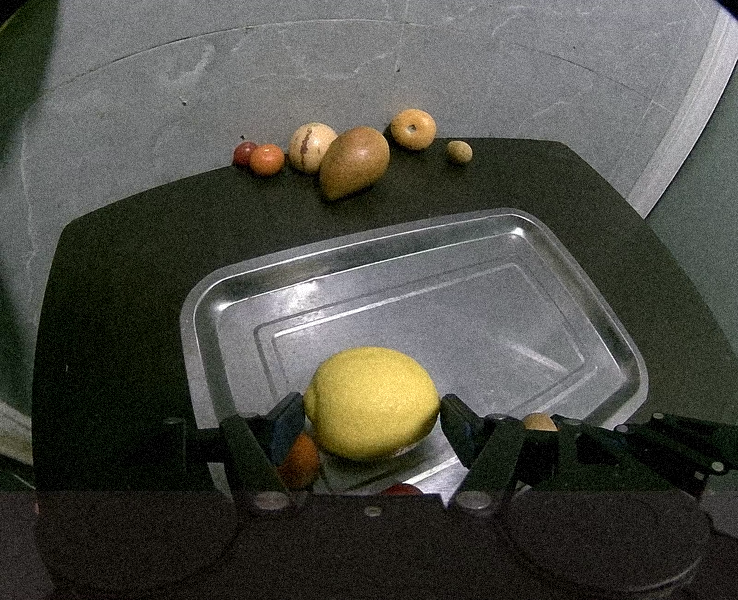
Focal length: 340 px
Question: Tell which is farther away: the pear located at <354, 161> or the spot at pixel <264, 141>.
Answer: The spot at pixel <264, 141>.

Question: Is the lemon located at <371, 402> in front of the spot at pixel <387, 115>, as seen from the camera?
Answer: Yes.

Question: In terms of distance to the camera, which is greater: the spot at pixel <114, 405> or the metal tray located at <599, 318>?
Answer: The metal tray located at <599, 318>.

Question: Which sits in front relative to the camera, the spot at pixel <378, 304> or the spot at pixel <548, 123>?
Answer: The spot at pixel <378, 304>.

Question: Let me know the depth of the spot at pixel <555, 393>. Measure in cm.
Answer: Around 21.9 centimetres.

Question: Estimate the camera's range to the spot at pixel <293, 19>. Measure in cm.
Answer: Around 21.7 centimetres.

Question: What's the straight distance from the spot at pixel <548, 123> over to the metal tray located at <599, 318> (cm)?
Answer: Around 36.2 centimetres.

